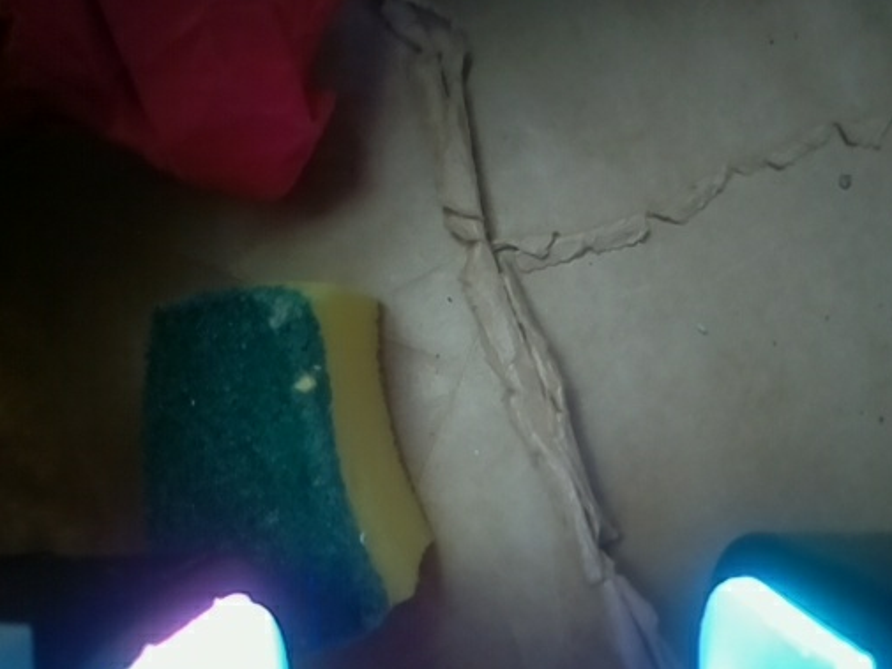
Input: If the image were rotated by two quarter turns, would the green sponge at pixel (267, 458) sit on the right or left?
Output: right
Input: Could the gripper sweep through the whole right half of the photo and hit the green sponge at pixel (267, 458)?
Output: no
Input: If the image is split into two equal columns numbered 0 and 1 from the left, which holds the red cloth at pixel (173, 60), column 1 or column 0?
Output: column 0
